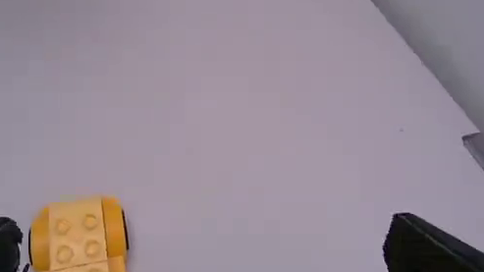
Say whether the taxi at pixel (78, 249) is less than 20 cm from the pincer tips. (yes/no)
yes
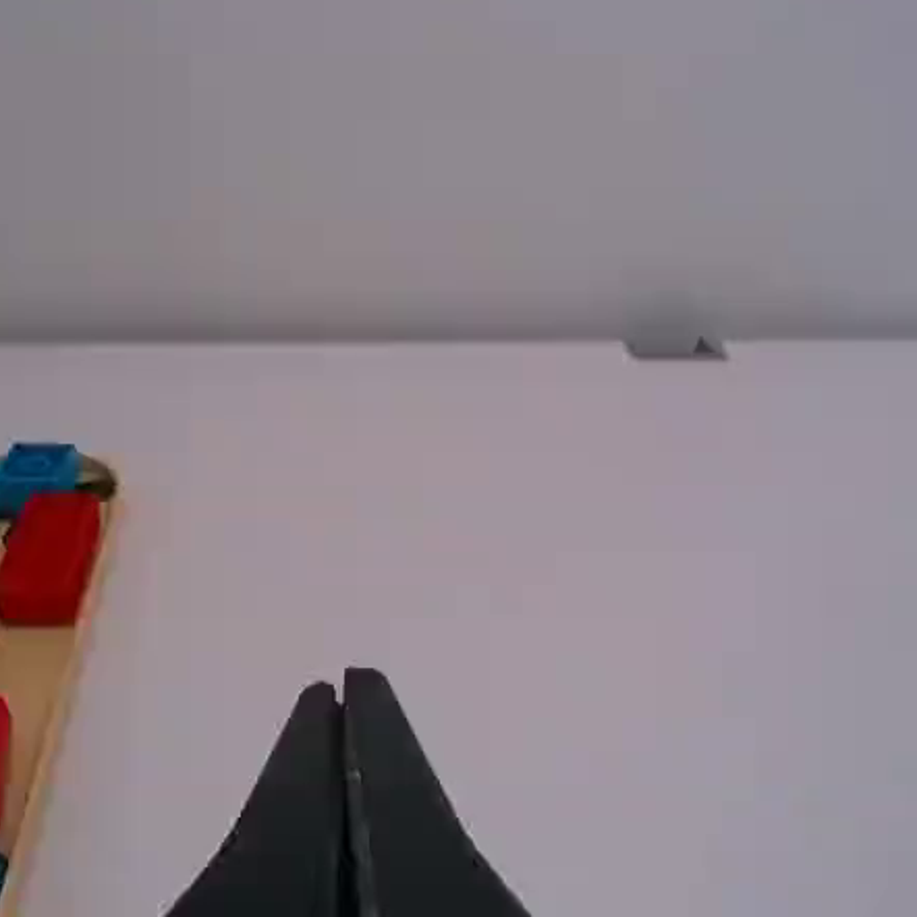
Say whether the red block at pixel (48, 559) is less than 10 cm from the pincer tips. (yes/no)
no
